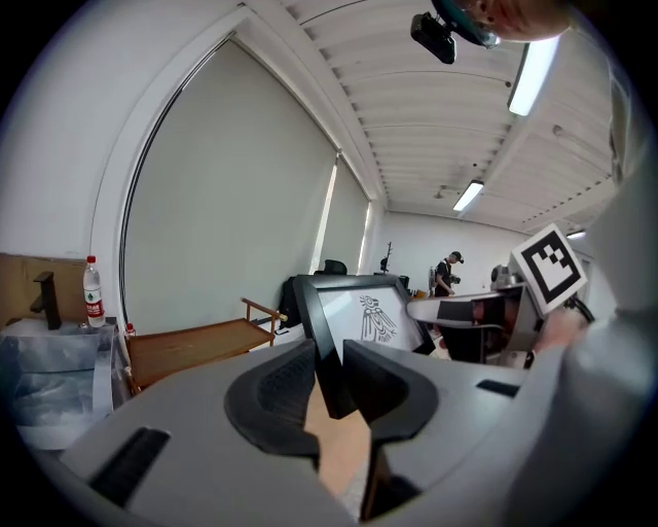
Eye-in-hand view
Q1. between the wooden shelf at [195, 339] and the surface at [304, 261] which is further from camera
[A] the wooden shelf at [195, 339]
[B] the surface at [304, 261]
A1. B

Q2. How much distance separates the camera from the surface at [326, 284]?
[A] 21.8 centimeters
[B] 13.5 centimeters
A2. B

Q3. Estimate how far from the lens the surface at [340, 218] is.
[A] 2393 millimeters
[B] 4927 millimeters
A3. A

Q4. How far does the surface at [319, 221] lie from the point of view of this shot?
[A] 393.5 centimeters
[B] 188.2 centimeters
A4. B

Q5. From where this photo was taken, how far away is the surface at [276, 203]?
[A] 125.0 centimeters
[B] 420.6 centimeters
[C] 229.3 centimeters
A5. A

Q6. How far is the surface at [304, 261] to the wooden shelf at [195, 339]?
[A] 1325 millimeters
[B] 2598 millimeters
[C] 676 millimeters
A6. A

